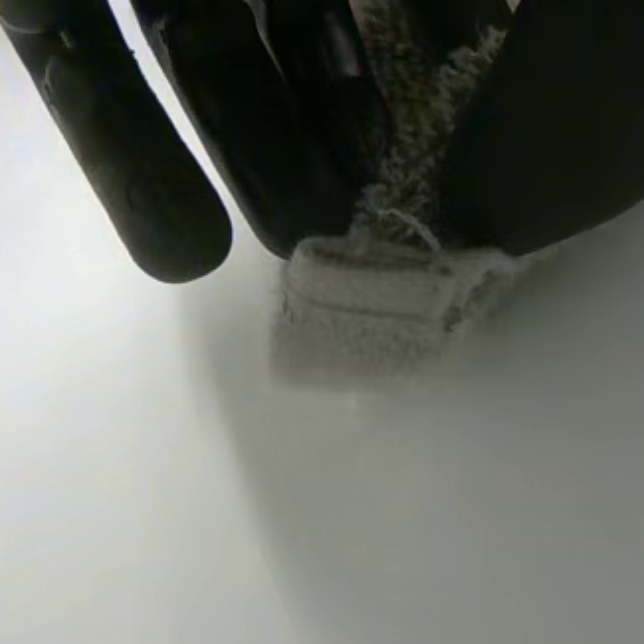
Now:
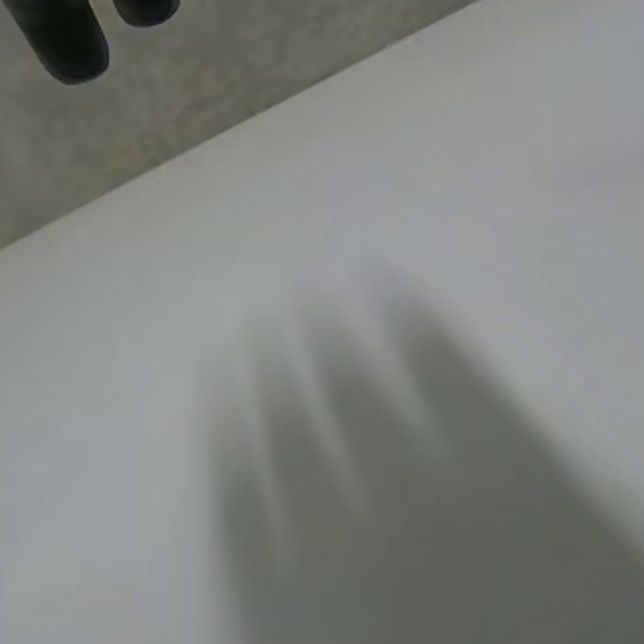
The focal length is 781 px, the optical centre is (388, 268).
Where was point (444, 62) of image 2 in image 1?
out of view
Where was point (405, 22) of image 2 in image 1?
out of view
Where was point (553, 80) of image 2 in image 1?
out of view
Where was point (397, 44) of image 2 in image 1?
out of view
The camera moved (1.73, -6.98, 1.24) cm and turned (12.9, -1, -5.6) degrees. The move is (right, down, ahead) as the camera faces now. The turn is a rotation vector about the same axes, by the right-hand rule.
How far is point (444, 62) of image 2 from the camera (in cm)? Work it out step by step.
In image 1: out of view, so can't triangulate
Estimated depth: about 56.9 cm
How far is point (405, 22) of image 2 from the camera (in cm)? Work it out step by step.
In image 1: out of view, so can't triangulate
Estimated depth: about 67.6 cm
